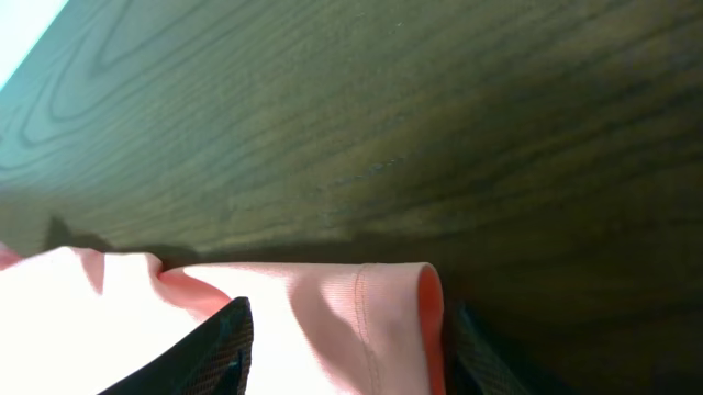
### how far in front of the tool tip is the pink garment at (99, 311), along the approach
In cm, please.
7.4 centimetres

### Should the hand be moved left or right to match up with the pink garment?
left

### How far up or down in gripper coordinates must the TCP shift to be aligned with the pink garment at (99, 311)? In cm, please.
down: 6.4 centimetres

